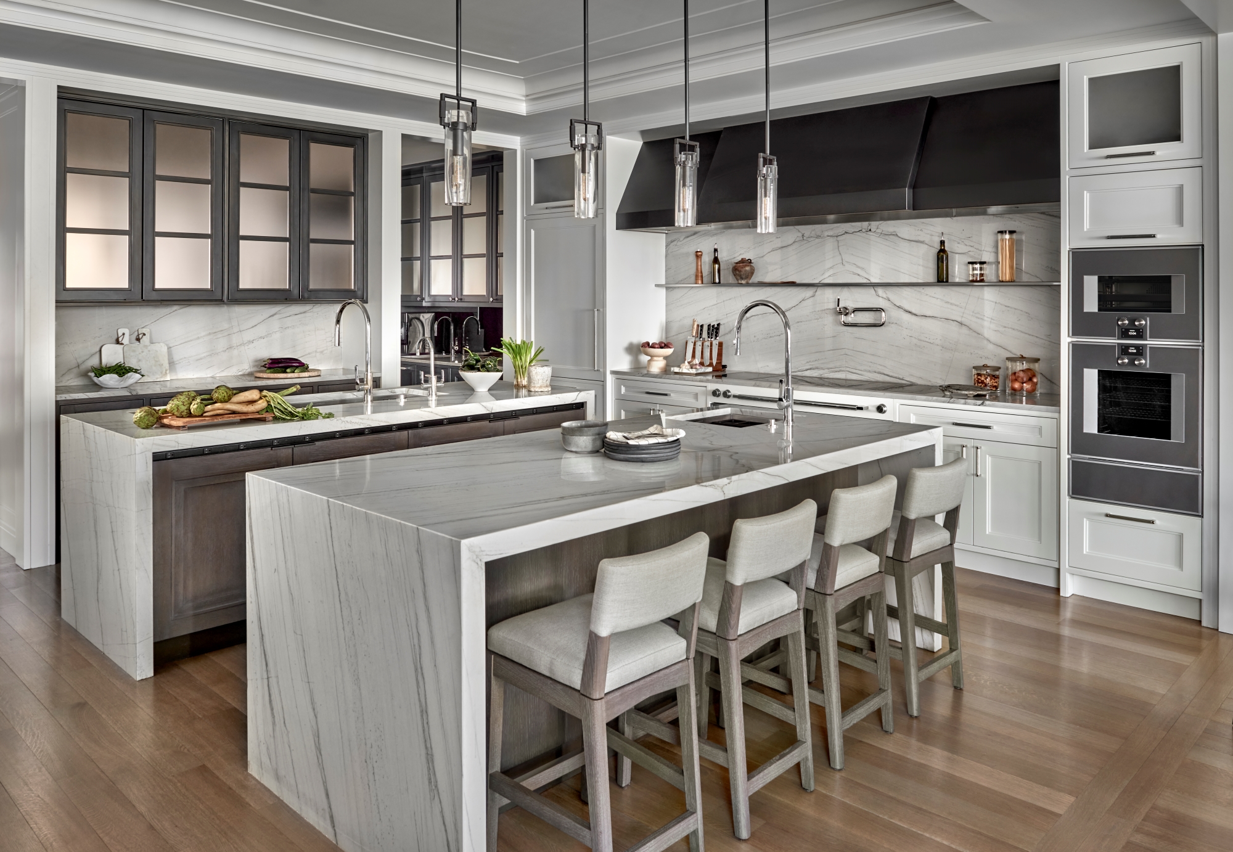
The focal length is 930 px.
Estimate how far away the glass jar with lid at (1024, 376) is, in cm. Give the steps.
Edges: (1022, 356), (1022, 391)
Actual size ≈ 19.9 cm
Apparent size = 391 - 356 = 35 px
Depth = focal length × actual size / apparent size = 930 × 19.9 / 35 = 528.8 cm
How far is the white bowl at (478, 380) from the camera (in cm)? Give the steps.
Edges: (459, 374), (502, 375)
Actual size ≈ 24.4 cm
Apparent size = √((502 - 459)² + (375 - 374)²) = 43 px
Depth = focal length × actual size / apparent size = 930 × 24.4 / 43 = 527.7 cm
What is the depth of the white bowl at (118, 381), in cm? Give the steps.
Edges: (90, 377), (141, 376)
Actual size ≈ 30.3 cm
Apparent size = √((141 - 90)² + (377 - 376)²) = 51 px
Depth = focal length × actual size / apparent size = 930 × 30.3 / 51 = 552.5 cm
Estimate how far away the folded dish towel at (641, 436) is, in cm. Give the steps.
Edges: (606, 438), (684, 431)
Actual size ≈ 26.9 cm
Apparent size = √((684 - 606)² + (438 - 431)²) = 78 px
Depth = focal length × actual size / apparent size = 930 × 26.9 / 78 = 320.7 cm
